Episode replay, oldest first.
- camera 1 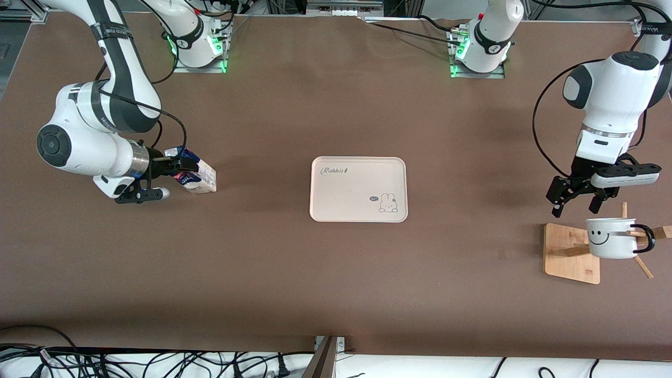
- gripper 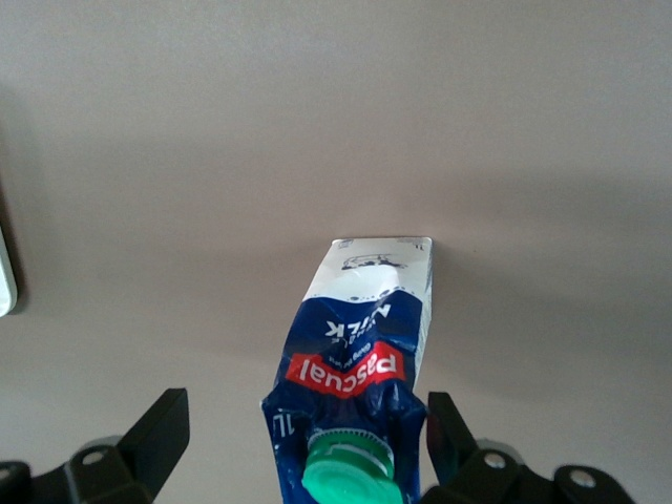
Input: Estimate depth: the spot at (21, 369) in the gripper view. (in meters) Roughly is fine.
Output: Its depth is about 0.44m.
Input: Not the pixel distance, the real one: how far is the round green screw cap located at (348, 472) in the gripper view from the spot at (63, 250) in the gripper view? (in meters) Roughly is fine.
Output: Around 0.36m, point to point.
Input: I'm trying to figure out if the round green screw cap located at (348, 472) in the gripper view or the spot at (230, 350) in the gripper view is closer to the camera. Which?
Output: That's the round green screw cap located at (348, 472) in the gripper view.
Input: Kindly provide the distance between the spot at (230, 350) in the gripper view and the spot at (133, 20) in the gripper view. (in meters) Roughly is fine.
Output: The distance is about 0.27m.
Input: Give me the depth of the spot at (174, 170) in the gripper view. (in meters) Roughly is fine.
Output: It's roughly 0.32m from the lens.
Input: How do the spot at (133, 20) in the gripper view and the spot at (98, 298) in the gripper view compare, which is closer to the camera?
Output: Looks like the spot at (133, 20) in the gripper view.
